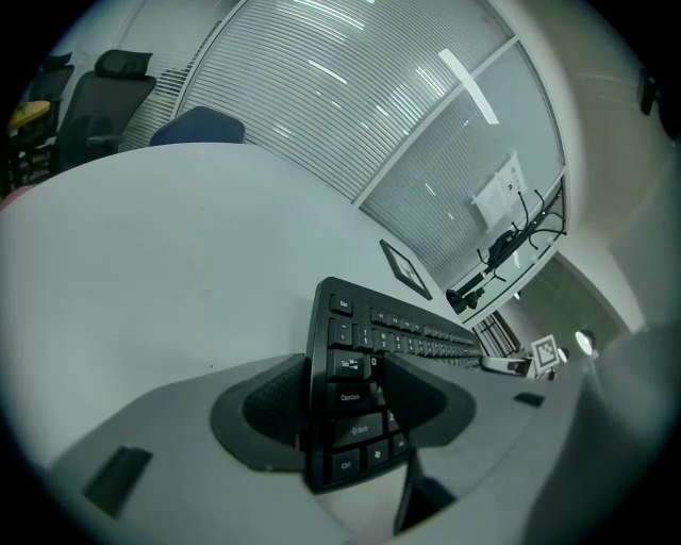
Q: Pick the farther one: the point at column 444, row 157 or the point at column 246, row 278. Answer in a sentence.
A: It's the point at column 444, row 157.
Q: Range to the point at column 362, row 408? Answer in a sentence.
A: The depth is 9.4 cm.
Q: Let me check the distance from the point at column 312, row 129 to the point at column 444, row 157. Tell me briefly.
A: roughly 65.3 cm
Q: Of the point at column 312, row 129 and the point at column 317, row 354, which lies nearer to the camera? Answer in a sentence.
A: The point at column 317, row 354 is closer to the camera.
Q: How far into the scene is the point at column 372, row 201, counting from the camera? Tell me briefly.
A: Maybe 78.2 cm.
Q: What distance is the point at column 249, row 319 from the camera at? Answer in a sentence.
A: I'd estimate 10.9 cm.
